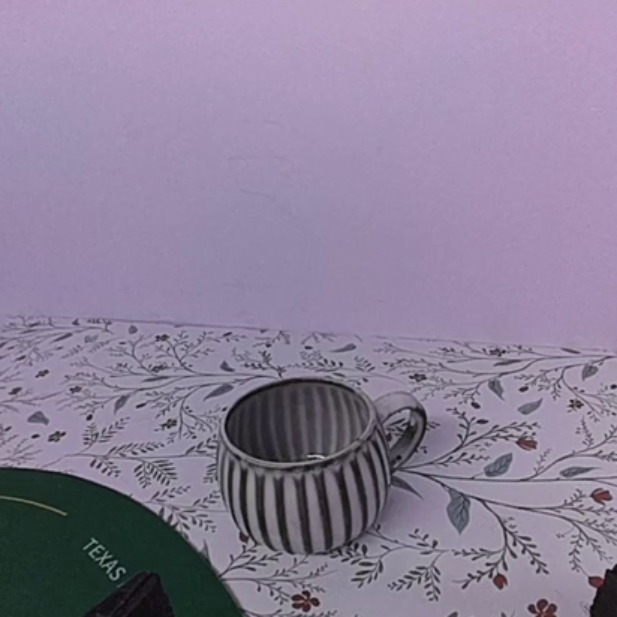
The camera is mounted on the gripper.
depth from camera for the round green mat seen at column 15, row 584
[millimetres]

234

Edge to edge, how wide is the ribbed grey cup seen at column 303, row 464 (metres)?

0.093

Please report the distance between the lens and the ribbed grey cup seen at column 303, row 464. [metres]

0.241

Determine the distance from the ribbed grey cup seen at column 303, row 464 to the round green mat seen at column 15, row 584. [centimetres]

20.6

